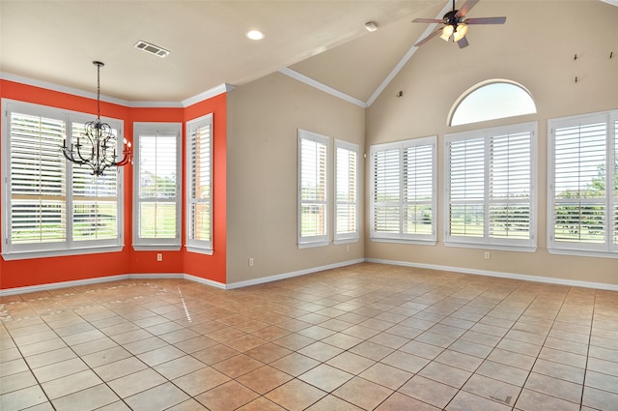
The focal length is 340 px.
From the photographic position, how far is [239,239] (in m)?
5.24

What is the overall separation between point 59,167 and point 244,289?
3269 mm

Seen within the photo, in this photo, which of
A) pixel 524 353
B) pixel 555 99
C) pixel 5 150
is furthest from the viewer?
pixel 555 99

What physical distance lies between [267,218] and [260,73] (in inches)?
87.6

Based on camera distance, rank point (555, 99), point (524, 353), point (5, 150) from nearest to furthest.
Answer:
point (524, 353) < point (5, 150) < point (555, 99)

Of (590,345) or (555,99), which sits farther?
(555,99)

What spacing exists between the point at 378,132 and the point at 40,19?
596 cm

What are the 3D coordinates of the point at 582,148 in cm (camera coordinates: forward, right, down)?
(530, 424, -88)

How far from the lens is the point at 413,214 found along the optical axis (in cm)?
706

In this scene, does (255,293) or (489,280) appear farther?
(489,280)

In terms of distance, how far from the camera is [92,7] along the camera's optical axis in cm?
304

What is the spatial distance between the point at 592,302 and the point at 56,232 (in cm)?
751

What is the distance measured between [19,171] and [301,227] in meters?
4.20

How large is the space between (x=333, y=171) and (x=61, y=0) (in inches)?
193

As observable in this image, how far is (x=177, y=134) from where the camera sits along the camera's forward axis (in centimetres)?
588

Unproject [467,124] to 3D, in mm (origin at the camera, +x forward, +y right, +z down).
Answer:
(6418, 2983, -1523)

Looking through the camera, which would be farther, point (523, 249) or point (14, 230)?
point (523, 249)

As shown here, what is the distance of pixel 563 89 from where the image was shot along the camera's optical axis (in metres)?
5.48

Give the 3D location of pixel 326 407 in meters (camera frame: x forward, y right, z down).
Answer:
(2.12, 0.11, 1.25)

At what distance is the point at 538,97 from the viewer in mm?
5707

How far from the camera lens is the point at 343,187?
7.16m

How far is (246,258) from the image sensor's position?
5340 mm

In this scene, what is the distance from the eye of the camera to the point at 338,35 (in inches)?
144
